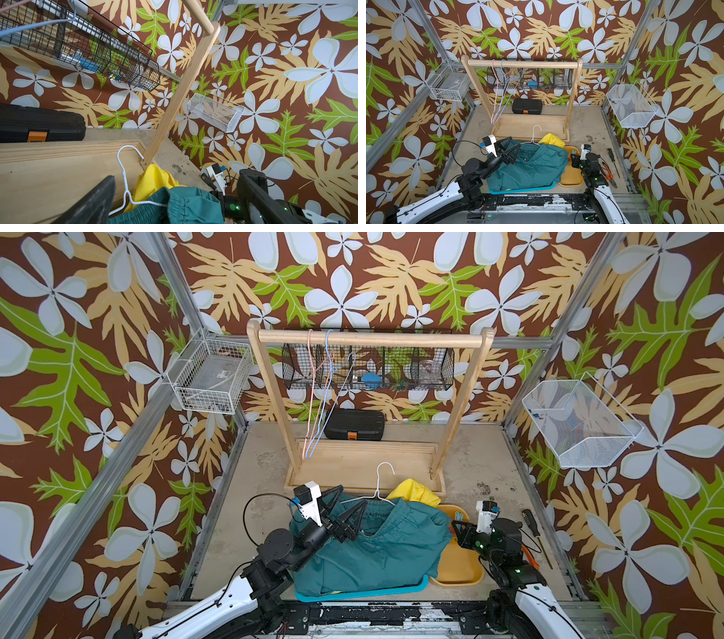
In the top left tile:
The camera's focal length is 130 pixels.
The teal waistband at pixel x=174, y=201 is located 17.6 centimetres from the end effector's fingertips.
